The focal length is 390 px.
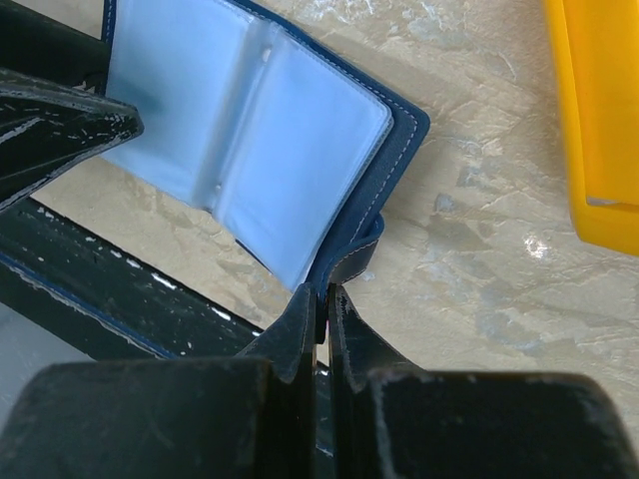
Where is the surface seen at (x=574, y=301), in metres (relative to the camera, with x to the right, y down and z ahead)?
(0.110, 0.025, 0.173)

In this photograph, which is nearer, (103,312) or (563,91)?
(563,91)

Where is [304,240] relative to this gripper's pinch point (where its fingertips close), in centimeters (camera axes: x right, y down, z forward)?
(-0.9, -2.0, 2.2)

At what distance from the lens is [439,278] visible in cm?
18.9

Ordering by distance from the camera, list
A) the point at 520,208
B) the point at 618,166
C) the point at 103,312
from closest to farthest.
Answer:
the point at 618,166, the point at 520,208, the point at 103,312

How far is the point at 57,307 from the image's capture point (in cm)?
29.1

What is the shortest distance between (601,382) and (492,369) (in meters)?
0.199

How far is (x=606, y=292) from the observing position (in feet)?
0.546

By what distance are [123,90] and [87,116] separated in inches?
1.67

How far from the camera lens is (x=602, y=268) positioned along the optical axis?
163 millimetres

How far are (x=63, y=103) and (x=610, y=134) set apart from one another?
0.177 m

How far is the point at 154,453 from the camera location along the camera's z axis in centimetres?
2.9

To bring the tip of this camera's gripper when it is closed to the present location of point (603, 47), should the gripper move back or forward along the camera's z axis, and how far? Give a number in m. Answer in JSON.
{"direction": "back", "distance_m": 0.049}

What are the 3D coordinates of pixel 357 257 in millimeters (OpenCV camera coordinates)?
(12, 5, 155)

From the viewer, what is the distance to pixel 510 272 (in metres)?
0.176

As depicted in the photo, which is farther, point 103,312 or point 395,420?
point 103,312

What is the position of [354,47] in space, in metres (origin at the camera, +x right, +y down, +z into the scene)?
(0.011, -0.079, 0.156)

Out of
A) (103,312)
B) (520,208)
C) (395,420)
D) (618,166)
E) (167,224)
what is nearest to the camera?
(395,420)

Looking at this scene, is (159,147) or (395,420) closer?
(395,420)

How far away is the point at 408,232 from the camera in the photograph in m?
0.183

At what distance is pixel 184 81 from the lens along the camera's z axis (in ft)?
0.559

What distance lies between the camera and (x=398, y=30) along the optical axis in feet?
0.488

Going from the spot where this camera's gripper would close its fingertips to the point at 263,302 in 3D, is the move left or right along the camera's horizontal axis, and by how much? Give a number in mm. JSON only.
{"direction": "left", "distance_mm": 37}

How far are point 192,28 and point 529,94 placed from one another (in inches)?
5.34

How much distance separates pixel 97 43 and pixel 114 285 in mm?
156

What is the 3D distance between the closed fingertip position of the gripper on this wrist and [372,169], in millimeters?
51

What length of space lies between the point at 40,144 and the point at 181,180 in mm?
60
